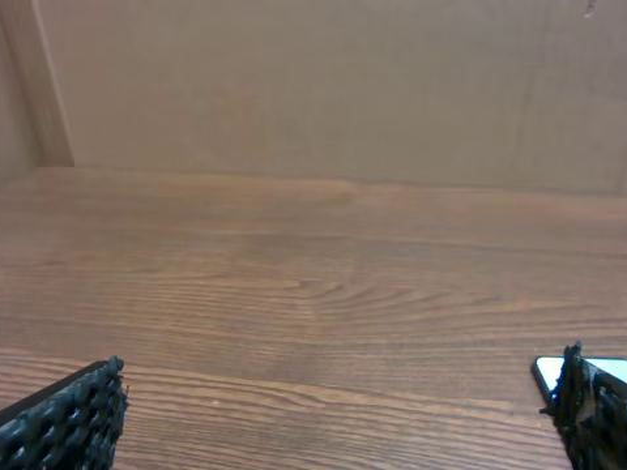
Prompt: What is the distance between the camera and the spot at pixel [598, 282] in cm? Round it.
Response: Approx. 39 cm.

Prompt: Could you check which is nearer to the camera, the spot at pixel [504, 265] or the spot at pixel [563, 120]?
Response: The spot at pixel [504, 265].

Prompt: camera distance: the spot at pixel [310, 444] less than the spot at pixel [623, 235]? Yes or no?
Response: Yes.

